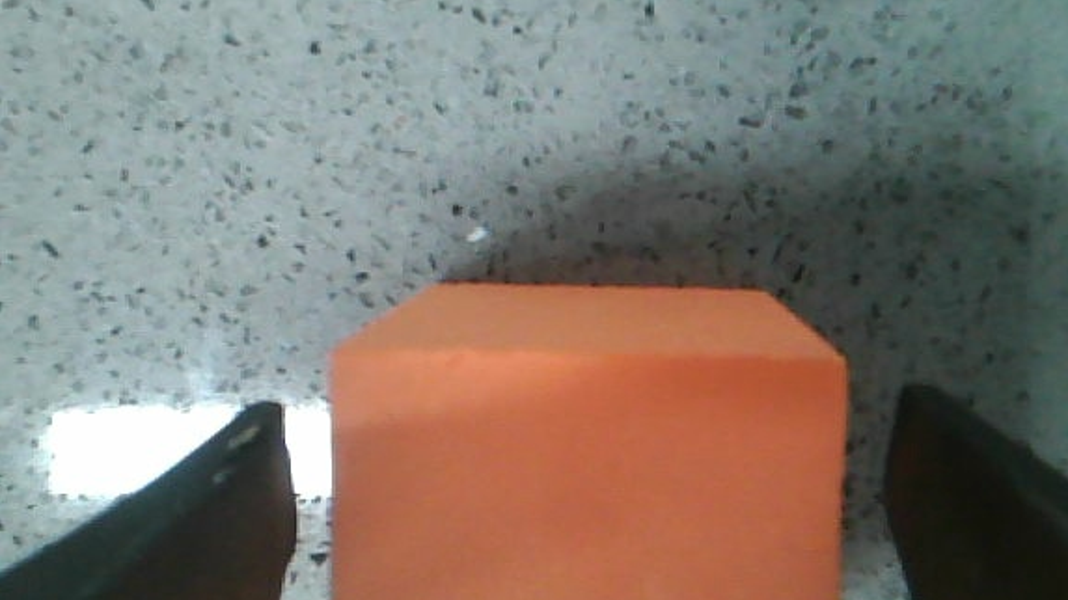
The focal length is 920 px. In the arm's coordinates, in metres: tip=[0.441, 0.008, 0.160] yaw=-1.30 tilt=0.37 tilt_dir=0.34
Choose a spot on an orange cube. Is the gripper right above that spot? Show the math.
Orange cube: at (588, 477)
Where the gripper would land: (612, 465)
Gap right in the image ≈ -0.003 m
Gap up in the image ≈ 0.002 m
Image right, in the arm's axes = (cos(yaw), sin(yaw)) = (cos(-1.30), sin(-1.30)) = (0.267, -0.964)
Image up, in the arm's axes = (-sin(yaw), cos(yaw)) = (0.964, 0.267)
Move = gap right × image right + gap up × image up = -0.003 × (0.267, -0.964) + 0.002 × (0.964, 0.267) = (0.001, 0.003) m
Target = tip + move = (0.441, 0.008) + (0.001, 0.003) = (0.442, 0.011) m
Length of the move = √(0.001² + 0.003²) = 0.003 m
Lined up (within 0.02 m)? 0.003 < 0.02, so yes
